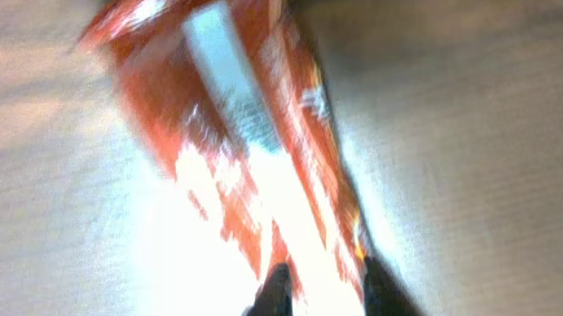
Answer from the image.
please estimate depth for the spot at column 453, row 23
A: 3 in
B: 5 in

B: 5 in

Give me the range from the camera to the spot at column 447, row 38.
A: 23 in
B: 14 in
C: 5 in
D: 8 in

C: 5 in

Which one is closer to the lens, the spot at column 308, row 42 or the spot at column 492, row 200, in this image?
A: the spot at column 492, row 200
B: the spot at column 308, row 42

B: the spot at column 308, row 42

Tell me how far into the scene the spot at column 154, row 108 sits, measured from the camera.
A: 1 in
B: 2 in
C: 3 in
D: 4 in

D: 4 in

